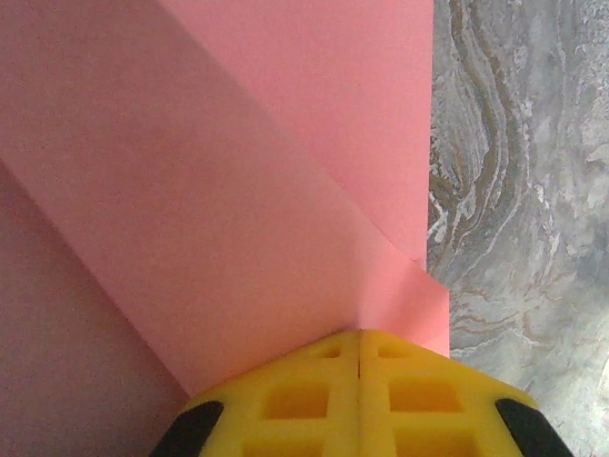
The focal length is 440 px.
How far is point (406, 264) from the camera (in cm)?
9.6
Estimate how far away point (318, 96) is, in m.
0.068
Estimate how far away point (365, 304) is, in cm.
8.8
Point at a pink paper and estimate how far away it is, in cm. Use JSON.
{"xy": [226, 245], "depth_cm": 6.4}
